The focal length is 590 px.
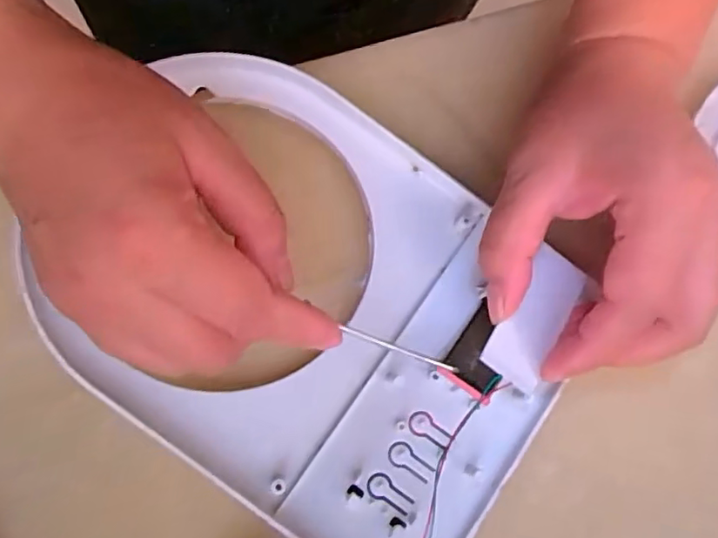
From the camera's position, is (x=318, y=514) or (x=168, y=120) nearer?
(x=168, y=120)

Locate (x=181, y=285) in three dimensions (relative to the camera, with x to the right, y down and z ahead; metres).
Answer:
(-0.052, 0.005, 0.171)

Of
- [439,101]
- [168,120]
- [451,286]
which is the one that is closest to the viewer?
[168,120]

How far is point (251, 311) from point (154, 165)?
52mm

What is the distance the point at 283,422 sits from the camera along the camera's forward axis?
0.236 metres

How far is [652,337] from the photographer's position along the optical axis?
0.207 meters

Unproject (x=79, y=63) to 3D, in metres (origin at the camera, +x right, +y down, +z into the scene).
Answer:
(-0.086, -0.063, 0.182)

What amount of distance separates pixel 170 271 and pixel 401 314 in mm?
108

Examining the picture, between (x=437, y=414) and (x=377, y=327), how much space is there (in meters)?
0.043

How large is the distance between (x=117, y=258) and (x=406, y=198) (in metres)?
0.131

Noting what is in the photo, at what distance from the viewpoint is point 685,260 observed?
0.199 metres

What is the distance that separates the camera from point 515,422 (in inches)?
9.29

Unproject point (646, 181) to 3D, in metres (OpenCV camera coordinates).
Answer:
(0.094, -0.028, 0.195)

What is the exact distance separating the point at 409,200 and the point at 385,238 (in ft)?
0.066

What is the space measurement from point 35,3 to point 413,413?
199 millimetres

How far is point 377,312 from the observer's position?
24.6 centimetres

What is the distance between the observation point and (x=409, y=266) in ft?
0.827

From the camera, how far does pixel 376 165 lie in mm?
260

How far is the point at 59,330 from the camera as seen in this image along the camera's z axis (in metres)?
0.217

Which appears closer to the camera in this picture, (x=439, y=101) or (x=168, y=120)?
(x=168, y=120)

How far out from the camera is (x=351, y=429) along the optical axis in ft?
0.773

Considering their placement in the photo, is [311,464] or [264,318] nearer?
[264,318]

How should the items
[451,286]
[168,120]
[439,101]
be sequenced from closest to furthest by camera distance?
[168,120], [451,286], [439,101]
